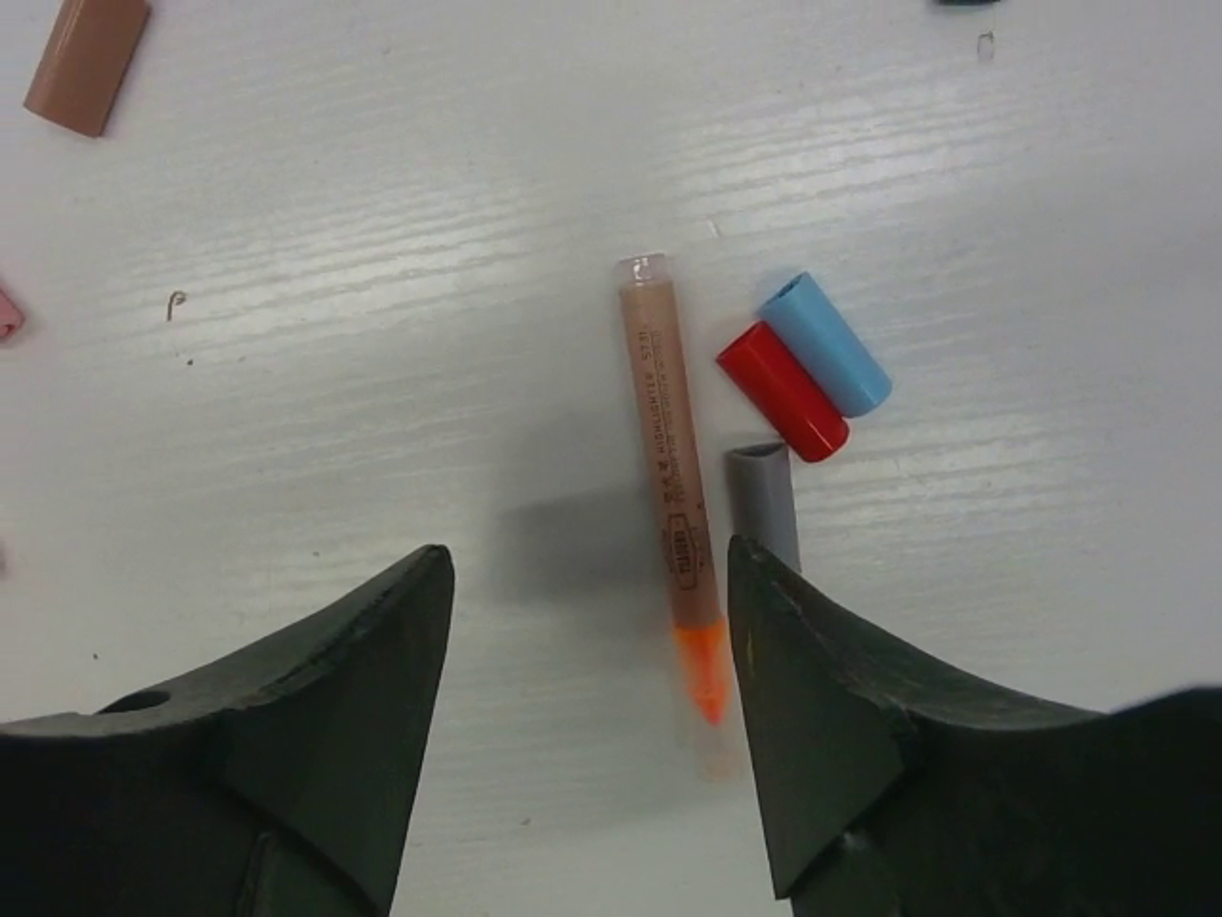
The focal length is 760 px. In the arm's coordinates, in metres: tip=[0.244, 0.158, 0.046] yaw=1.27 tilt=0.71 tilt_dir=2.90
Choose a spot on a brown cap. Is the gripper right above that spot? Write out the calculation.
Brown cap: pixel (86, 58)
Going straight down, the gripper lands at: (597, 531)
Gap right in the picture ≈ -0.098 m
Gap up in the picture ≈ 0.099 m
Picture right, in the arm's axes = (cos(yaw), sin(yaw)) = (cos(1.27), sin(1.27)) = (0.296, 0.955)
Picture up, in the arm's axes = (-sin(yaw), cos(yaw)) = (-0.955, 0.296)
Move = gap right * picture right + gap up * picture up = -0.098 * (0.296, 0.955) + 0.099 * (-0.955, 0.296) = (-0.124, -0.064) m
Target = tip + move = (0.244, 0.158) + (-0.124, -0.064) = (0.120, 0.094) m
Length of the move = sqrt((-0.124)^2 + (-0.064)^2) = 0.140 m
Lined up (within 0.02 m)? 0.140 >= 0.02, so no
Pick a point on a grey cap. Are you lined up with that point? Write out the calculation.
Grey cap: pixel (764, 501)
Going straight down, the gripper lands at: (597, 531)
Gap right in the picture ≈ 0.036 m
Gap up in the picture ≈ 0.008 m
Picture right, in the arm's axes = (cos(yaw), sin(yaw)) = (cos(1.27), sin(1.27)) = (0.296, 0.955)
Picture up, in the arm's axes = (-sin(yaw), cos(yaw)) = (-0.955, 0.296)
Move = gap right * picture right + gap up * picture up = 0.036 * (0.296, 0.955) + 0.008 * (-0.955, 0.296) = (0.003, 0.037) m
Target = tip + move = (0.244, 0.158) + (0.003, 0.037) = (0.247, 0.195) m
Length of the move = sqrt(0.003^2 + 0.037^2) = 0.037 m
Lined up (within 0.02 m)? 0.037 >= 0.02, so no
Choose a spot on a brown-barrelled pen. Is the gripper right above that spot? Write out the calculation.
Brown-barrelled pen: pixel (669, 488)
Going straight down, the gripper lands at: (597, 531)
Gap right in the picture ≈ 0.016 m
Gap up in the picture ≈ 0.011 m
Picture right, in the arm's axes = (cos(yaw), sin(yaw)) = (cos(1.27), sin(1.27)) = (0.296, 0.955)
Picture up, in the arm's axes = (-sin(yaw), cos(yaw)) = (-0.955, 0.296)
Move = gap right * picture right + gap up * picture up = 0.016 * (0.296, 0.955) + 0.011 * (-0.955, 0.296) = (-0.006, 0.019) m
Target = tip + move = (0.244, 0.158) + (-0.006, 0.019) = (0.238, 0.177) m
Length of the move = sqrt((-0.006)^2 + 0.019^2) = 0.01992 m
Lined up (within 0.02 m)? 0.01992 < 0.02, so yes
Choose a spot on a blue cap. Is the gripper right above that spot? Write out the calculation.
Blue cap: pixel (825, 344)
Going straight down, the gripper lands at: (597, 531)
Gap right in the picture ≈ 0.048 m
Gap up in the picture ≈ 0.042 m
Picture right, in the arm's axes = (cos(yaw), sin(yaw)) = (cos(1.27), sin(1.27)) = (0.296, 0.955)
Picture up, in the arm's axes = (-sin(yaw), cos(yaw)) = (-0.955, 0.296)
Move = gap right * picture right + gap up * picture up = 0.048 * (0.296, 0.955) + 0.042 * (-0.955, 0.296) = (-0.026, 0.058) m
Target = tip + move = (0.244, 0.158) + (-0.026, 0.058) = (0.218, 0.216) m
Length of the move = sqrt((-0.026)^2 + 0.058^2) = 0.064 m
Lined up (within 0.02 m)? 0.064 >= 0.02, so no
